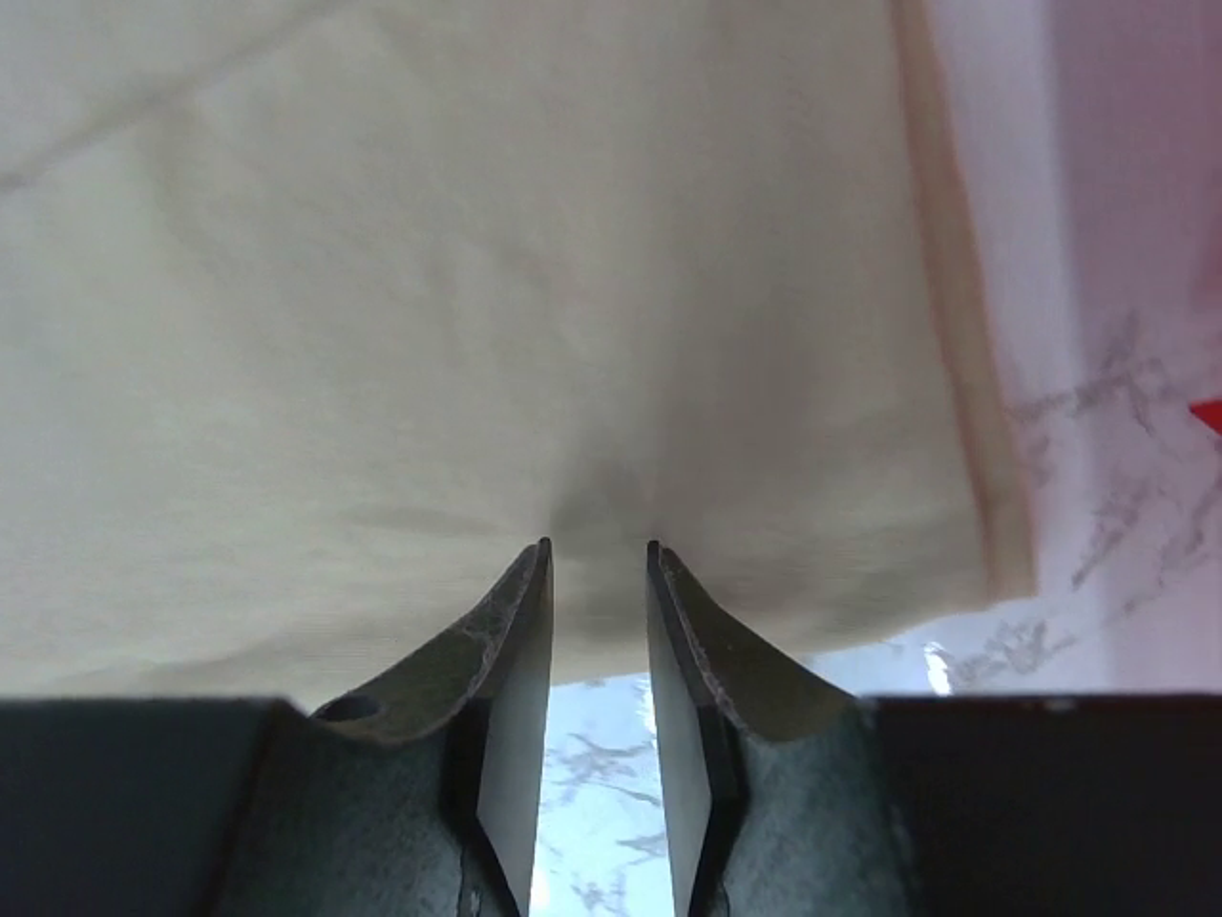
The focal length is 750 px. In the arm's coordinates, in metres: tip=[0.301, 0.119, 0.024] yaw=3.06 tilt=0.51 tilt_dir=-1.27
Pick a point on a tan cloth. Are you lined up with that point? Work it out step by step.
Tan cloth: at (392, 295)
Where the gripper would land: (609, 537)
Offset right in the picture ≈ -0.042 m
Offset up in the picture ≈ 0.051 m
Picture right, in the arm's axes = (cos(yaw), sin(yaw)) = (cos(3.06), sin(3.06)) = (-0.997, 0.082)
Picture up, in the arm's axes = (-sin(yaw), cos(yaw)) = (-0.082, -0.997)
Move = offset right × picture right + offset up × picture up = -0.042 × (-0.997, 0.082) + 0.051 × (-0.082, -0.997) = (0.038, -0.054) m
Goal = tip + move = (0.301, 0.119) + (0.038, -0.054) = (0.339, 0.065) m
Distance to move = √(0.038² + (-0.054)²) = 0.066 m
Lined up (within 0.02 m)? 0.066 ≥ 0.02, so no
